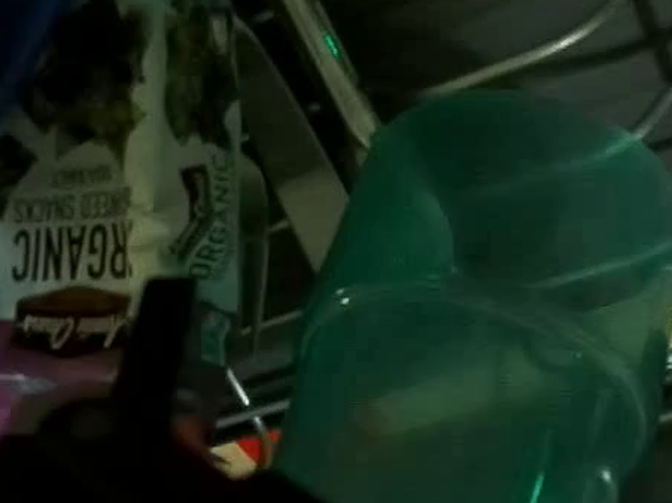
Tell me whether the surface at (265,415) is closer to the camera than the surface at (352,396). no
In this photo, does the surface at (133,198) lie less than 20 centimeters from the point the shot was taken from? no
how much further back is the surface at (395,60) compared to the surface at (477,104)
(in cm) approx. 4.9 centimeters
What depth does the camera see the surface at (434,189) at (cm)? approx. 26.2 centimeters
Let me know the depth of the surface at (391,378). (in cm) approx. 22.8 centimeters
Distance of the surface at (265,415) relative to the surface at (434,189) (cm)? approx. 14.1 centimeters
